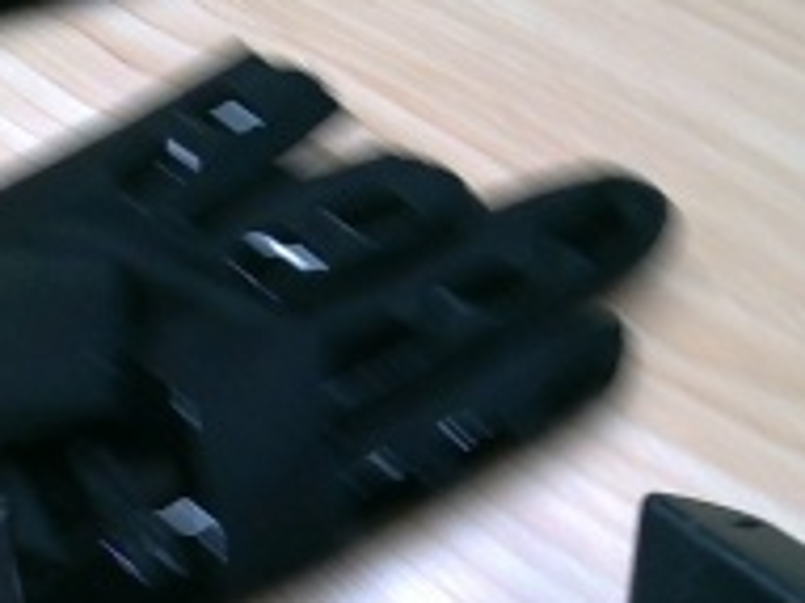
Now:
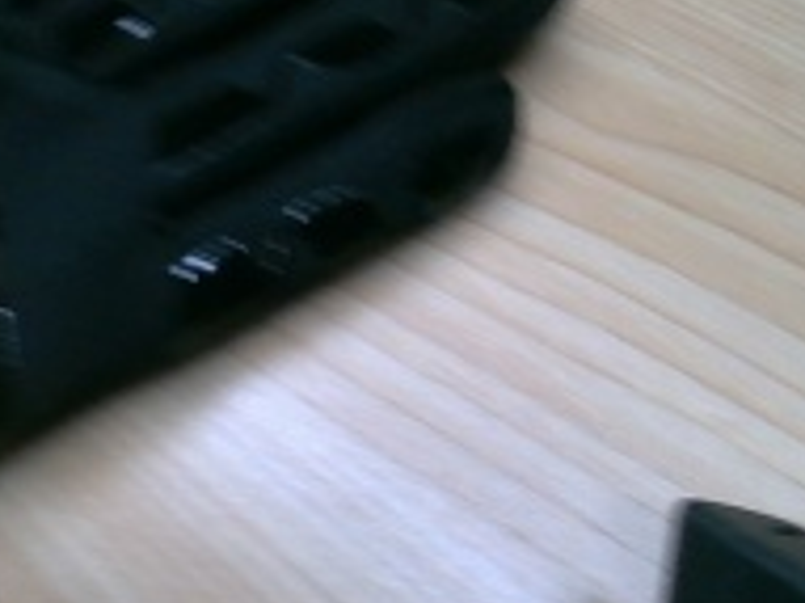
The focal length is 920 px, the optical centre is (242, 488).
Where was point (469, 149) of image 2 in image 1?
[587, 376]
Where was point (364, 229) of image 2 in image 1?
[497, 443]
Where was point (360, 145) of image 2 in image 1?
[495, 370]
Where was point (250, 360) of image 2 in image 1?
[396, 551]
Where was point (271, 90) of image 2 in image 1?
[421, 319]
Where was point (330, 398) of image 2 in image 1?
[467, 590]
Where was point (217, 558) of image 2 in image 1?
out of view
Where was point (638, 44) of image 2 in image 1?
[722, 281]
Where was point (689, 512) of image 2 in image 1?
on the gripper
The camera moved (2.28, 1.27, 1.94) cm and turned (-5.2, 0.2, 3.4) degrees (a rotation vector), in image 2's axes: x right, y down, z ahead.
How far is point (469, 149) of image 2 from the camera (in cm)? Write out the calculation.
Match in image 1: (587, 376)
Lens distortion: small
With the camera's turn undone = (587, 376) rotated by (5.2, -0.2, -3.4) degrees = (579, 270)
Disparity in y = 270 − 149 = 121 px
Pixels from centre = 270 − 488 = -218 px
Depth = (focal length × move down − pixels from centre × move ahead) ÷ disparity = (920 × 1.27 − (-218) × 1.94) ÷ 121 = (1168.4 − (-422.92)) ÷ 121 = 1591.32 ÷ 121 = 13.2 cm
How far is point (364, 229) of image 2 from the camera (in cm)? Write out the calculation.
Match in image 1: (497, 443)
Lens distortion: small
With the camera's turn undone = (497, 443) rotated by (5.2, -0.2, -3.4) degrees = (490, 344)
Disparity in x = 490 − 364 = 126 px
Pixels from centre = 490 − 242 = 248 px
Depth = (focal length × move right − pixels from centre × move ahead) ÷ disparity = (920 × 2.28 − 248 × 1.94) ÷ 126 = (2097.6 − 481.12) ÷ 126 = 1616.48 ÷ 126 = 12.8 cm
